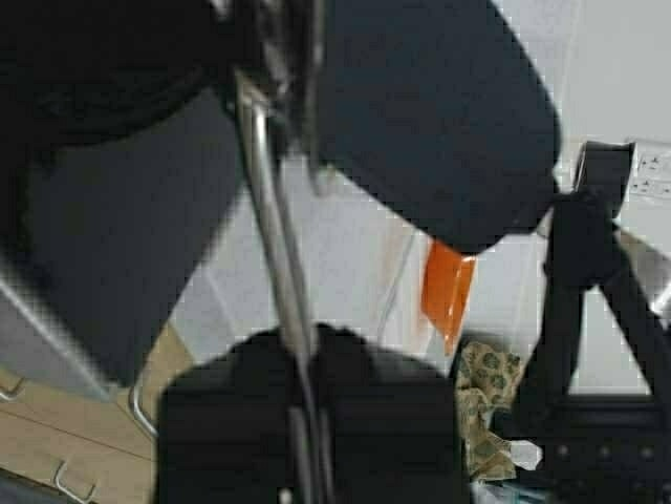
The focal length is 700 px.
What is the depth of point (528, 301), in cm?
120.3
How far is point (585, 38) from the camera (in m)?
0.821
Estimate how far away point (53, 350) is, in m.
0.214
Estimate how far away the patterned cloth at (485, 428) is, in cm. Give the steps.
Actual size ≈ 24.9 cm
Edges: (482, 480), (491, 347)
Apparent size = √((491 − 482)² + (480 − 347)²) = 133 px
Depth = focal length × actual size ÷ apparent size = 700 × 24.9 ÷ 133 = 131.1 cm
